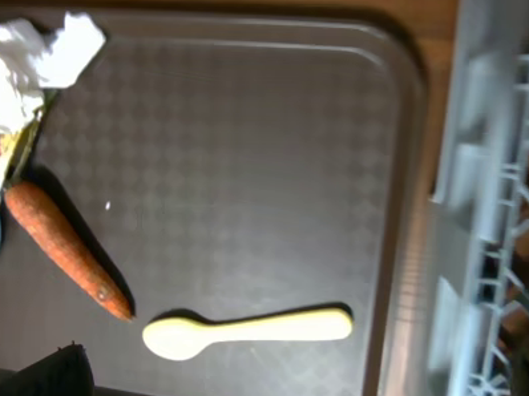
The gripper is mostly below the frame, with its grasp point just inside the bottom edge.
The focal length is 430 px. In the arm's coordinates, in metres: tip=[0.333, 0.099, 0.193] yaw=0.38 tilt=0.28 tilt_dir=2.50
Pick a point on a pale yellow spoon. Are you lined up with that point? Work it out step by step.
Pale yellow spoon: pixel (176, 336)
Going straight down, the gripper lands at: (341, 218)
Gap right in the picture: about -0.120 m
Gap up in the picture: about -0.094 m
Picture right, in the arm's axes = (cos(yaw), sin(yaw)) = (cos(0.38), sin(0.38)) = (0.929, 0.371)
Picture up, in the arm's axes = (-sin(yaw), cos(yaw)) = (-0.371, 0.929)
Move = gap right * picture right + gap up * picture up = -0.120 * (0.929, 0.371) + (-0.094) * (-0.371, 0.929) = (-0.077, -0.132) m
Target = tip + move = (0.333, 0.099) + (-0.077, -0.132) = (0.256, -0.033) m
Distance to move = sqrt((-0.077)^2 + (-0.132)^2) = 0.153 m
Lined up (within 0.02 m)? 0.153 >= 0.02, so no
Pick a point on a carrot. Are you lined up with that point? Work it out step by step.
Carrot: pixel (35, 210)
Going straight down, the gripper lands at: (341, 218)
Gap right in the picture: about -0.211 m
Gap up in the picture: about 0.002 m
Picture right, in the arm's axes = (cos(yaw), sin(yaw)) = (cos(0.38), sin(0.38)) = (0.929, 0.371)
Picture up, in the arm's axes = (-sin(yaw), cos(yaw)) = (-0.371, 0.929)
Move = gap right * picture right + gap up * picture up = -0.211 * (0.929, 0.371) + 0.002 * (-0.371, 0.929) = (-0.197, -0.076) m
Target = tip + move = (0.333, 0.099) + (-0.197, -0.076) = (0.136, 0.023) m
Distance to move = sqrt((-0.197)^2 + (-0.076)^2) = 0.211 m
Lined up (within 0.02 m)? 0.211 >= 0.02, so no
